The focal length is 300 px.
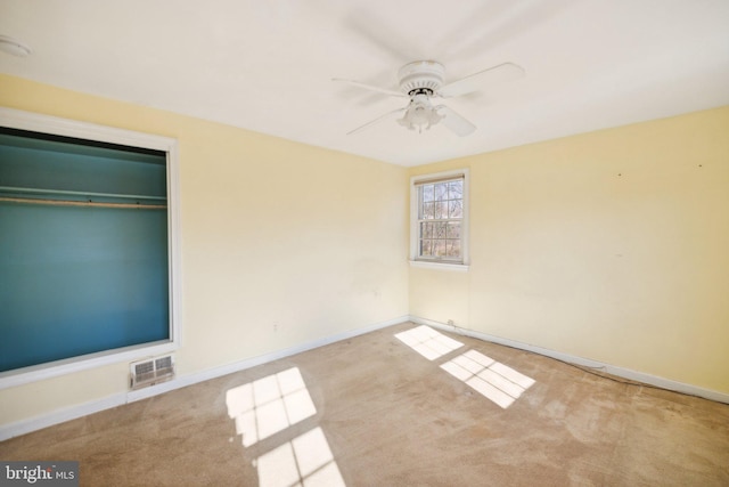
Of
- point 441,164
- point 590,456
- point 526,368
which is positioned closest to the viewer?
point 590,456

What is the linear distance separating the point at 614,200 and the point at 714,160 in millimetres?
684

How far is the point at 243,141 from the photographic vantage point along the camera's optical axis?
9.82ft

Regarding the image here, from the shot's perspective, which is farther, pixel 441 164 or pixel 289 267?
pixel 441 164

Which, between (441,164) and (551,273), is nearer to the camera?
(551,273)

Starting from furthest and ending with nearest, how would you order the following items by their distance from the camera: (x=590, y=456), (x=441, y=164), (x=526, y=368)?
(x=441, y=164) > (x=526, y=368) > (x=590, y=456)

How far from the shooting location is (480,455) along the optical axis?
1866 mm

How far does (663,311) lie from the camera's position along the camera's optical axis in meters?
2.67

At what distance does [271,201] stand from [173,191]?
0.90 meters

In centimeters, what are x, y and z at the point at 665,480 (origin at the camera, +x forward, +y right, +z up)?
(167, 169, -133)

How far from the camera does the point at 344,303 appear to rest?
393 centimetres

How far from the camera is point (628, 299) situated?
2842 millimetres

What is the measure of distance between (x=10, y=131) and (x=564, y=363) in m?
5.16

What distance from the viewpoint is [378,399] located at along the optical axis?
250 cm

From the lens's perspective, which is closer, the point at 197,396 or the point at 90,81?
the point at 90,81

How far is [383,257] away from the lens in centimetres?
440

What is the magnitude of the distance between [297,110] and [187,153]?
1.09 m

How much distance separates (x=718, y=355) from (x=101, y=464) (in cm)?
455

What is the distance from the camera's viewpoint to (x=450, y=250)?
4.30 m

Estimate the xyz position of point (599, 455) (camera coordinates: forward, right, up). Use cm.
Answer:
(186, 147, -132)

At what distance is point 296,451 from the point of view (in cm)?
191

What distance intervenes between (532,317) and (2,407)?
4625 mm

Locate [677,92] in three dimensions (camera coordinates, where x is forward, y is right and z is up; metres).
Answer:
(2.19, 2.30, 1.11)
